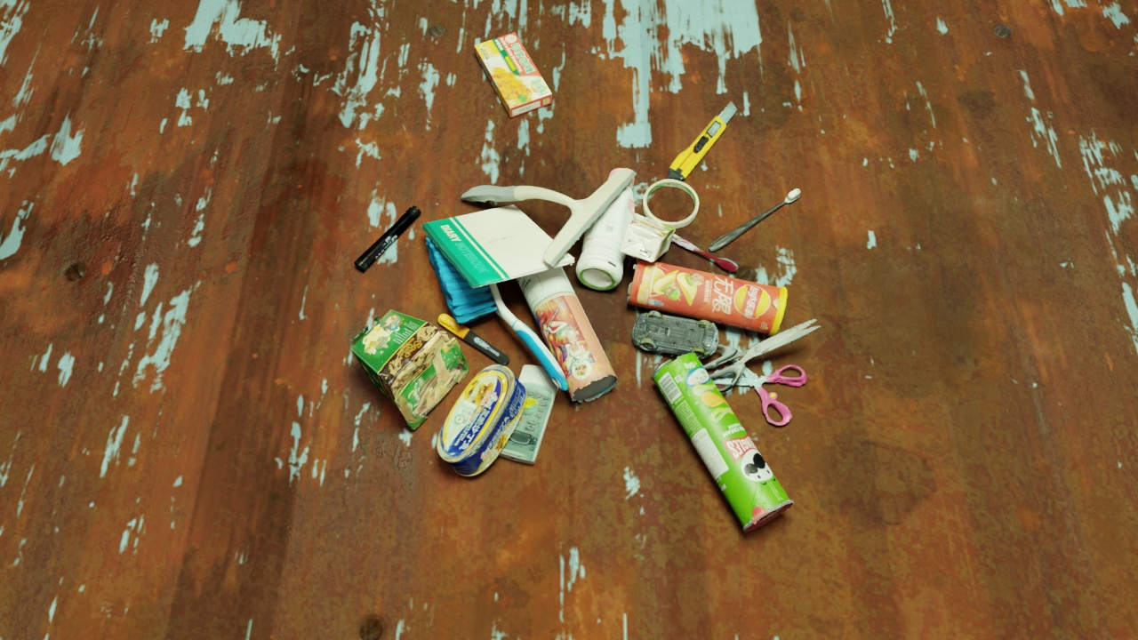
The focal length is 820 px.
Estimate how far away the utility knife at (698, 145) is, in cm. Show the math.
Opposite edges: (734, 104), (670, 178)
Real span across the view ≈ 15.9 cm
Apparent span = √((734 − 670)² + (178 − 104)²) = 98 px
Distance from the camera = focal length × real span / apparent span = 820 × 15.9 / 98 = 133.0 cm
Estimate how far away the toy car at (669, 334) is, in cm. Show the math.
Opposite edges: (632, 328), (718, 344)
Real span across the view ≈ 12.3 cm
Apparent span = √((718 − 632)² + (344 − 328)²) = 87 px
Distance from the camera = focal length × real span / apparent span = 820 × 12.3 / 87 = 115.9 cm
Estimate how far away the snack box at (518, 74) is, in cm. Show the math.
Opposite edges: (493, 38), (533, 110)
Real span across the view ≈ 13.9 cm
Apparent span = √((533 − 493)² + (110 − 38)²) = 82 px
Distance from the camera = focal length × real span / apparent span = 820 × 13.9 / 82 = 139.0 cm
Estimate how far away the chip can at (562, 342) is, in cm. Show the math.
Opposite edges: (539, 273), (598, 398)
Real span across the view ≈ 19.2 cm
Apparent span = √((598 − 539)² + (398 − 273)²) = 138 px
Distance from the camera = focal length × real span / apparent span = 820 × 19.2 / 138 = 114.1 cm
